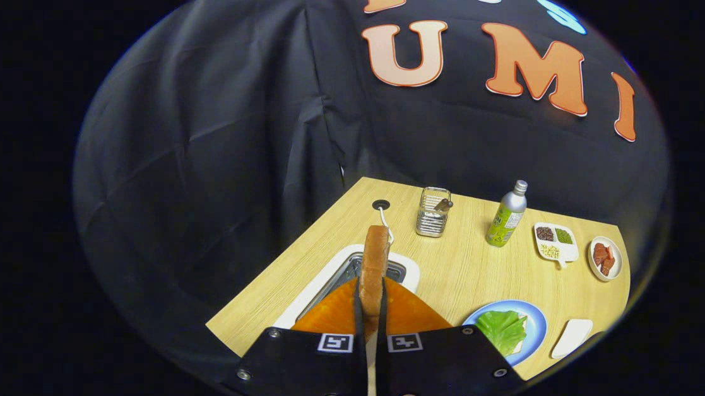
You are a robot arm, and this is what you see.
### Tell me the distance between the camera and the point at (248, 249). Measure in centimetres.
71.5 cm.

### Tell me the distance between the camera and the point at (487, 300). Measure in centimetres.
28.9 cm.

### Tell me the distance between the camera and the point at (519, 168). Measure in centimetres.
52.2 cm.

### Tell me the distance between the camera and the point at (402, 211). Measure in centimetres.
57.6 cm.

